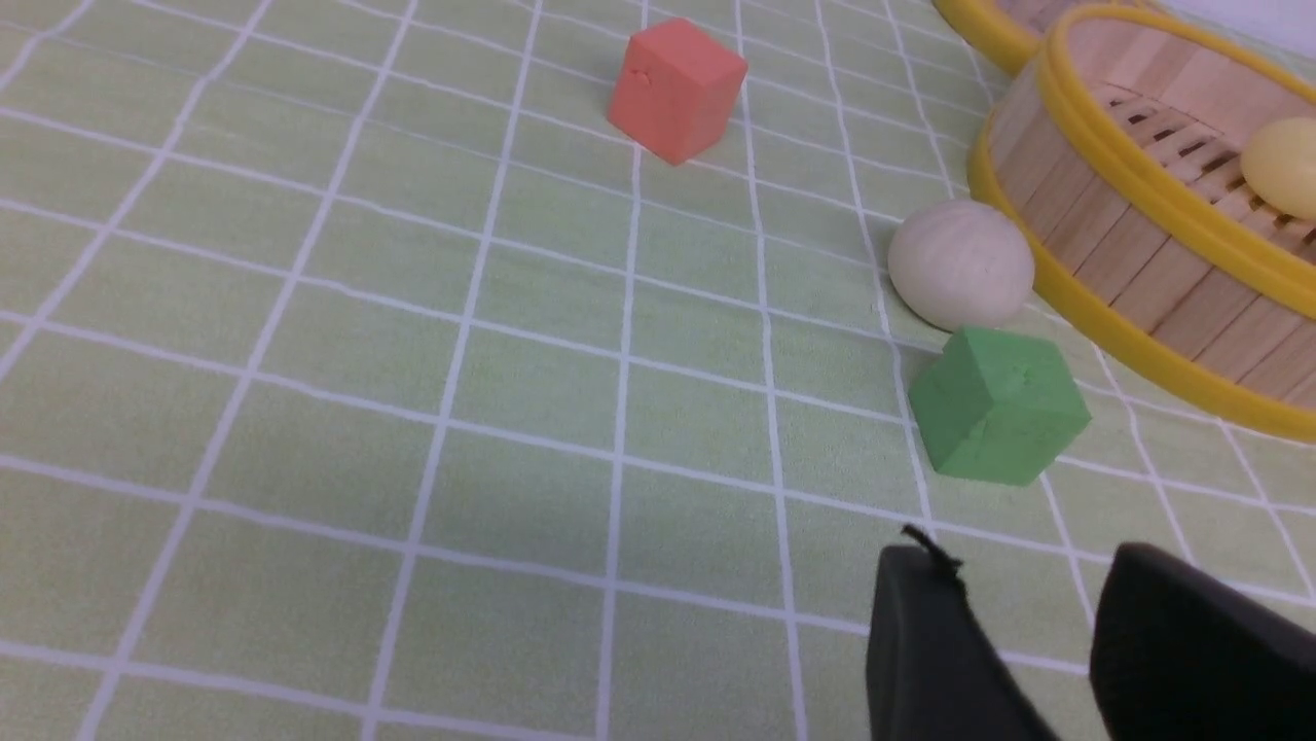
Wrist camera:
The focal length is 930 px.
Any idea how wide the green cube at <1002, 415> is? 5.4 cm
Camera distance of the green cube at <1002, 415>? 27.7 cm
